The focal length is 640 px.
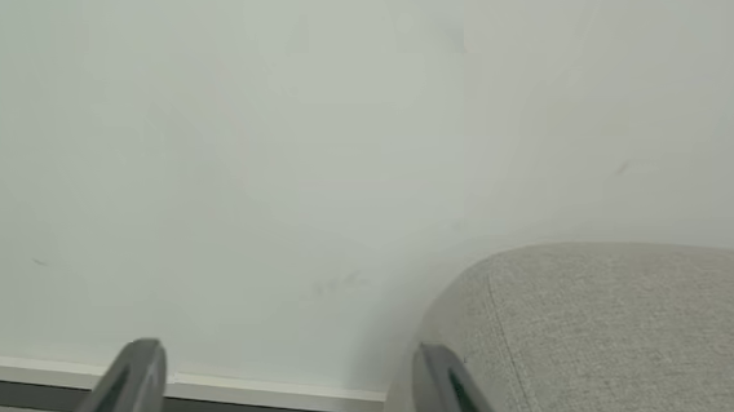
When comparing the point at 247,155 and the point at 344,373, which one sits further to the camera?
the point at 344,373

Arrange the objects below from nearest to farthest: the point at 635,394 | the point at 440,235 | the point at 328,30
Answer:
1. the point at 635,394
2. the point at 328,30
3. the point at 440,235

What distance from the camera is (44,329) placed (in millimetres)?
615

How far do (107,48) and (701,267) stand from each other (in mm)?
451

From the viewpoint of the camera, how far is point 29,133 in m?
0.53

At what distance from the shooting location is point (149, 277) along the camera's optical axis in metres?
0.59

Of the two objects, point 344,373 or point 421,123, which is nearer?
point 421,123

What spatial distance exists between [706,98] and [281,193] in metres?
0.35

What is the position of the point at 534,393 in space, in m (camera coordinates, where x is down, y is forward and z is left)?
(0.093, 0.312, -0.083)

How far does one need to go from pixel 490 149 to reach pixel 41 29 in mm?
374

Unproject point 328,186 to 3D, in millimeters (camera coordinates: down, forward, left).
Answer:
(-16, 563, 35)

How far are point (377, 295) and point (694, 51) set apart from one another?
12.71 inches

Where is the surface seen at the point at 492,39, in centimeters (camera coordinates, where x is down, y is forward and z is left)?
(-12.4, 51.8, -9.3)

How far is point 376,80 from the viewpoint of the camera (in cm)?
52.7

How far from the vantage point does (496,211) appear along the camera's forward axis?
0.58m

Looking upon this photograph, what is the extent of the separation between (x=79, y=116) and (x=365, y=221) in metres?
0.26

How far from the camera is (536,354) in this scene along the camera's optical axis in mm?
334

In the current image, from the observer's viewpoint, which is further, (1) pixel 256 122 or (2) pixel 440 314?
(1) pixel 256 122

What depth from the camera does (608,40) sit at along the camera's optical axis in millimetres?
521

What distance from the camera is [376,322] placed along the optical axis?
627 mm

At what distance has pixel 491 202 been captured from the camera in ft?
1.89

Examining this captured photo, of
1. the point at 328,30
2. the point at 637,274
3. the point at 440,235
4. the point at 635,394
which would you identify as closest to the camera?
the point at 635,394

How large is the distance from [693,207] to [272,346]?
41.1cm
